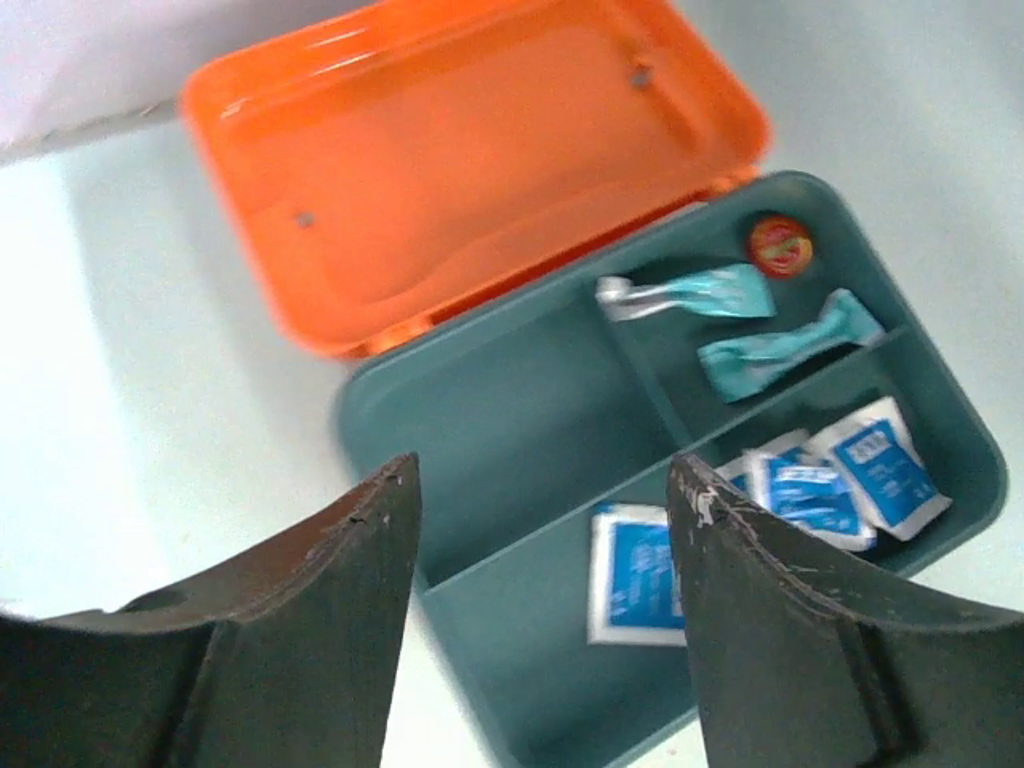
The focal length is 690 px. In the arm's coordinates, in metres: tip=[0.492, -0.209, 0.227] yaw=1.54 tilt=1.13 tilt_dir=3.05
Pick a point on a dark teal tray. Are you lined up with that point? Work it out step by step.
Dark teal tray: pixel (506, 416)
Going straight down, the gripper lands at: (507, 510)
Offset right in the picture ≈ -0.001 m
Offset up in the picture ≈ 0.035 m
Picture right, in the arm's axes = (cos(yaw), sin(yaw)) = (cos(1.54), sin(1.54)) = (0.031, 1.000)
Picture up, in the arm's axes = (-sin(yaw), cos(yaw)) = (-1.000, 0.031)
Move = offset right · picture right + offset up · picture up = -0.001 · (0.031, 1.000) + 0.035 · (-1.000, 0.031) = (-0.035, 0.000) m
New position = tip + move = (0.492, -0.209) + (-0.035, 0.000) = (0.457, -0.209) m
Distance to move = √((-0.035)² + 0.000²) = 0.035 m
Lined up (within 0.02 m)? 0.035 ≥ 0.02, so no
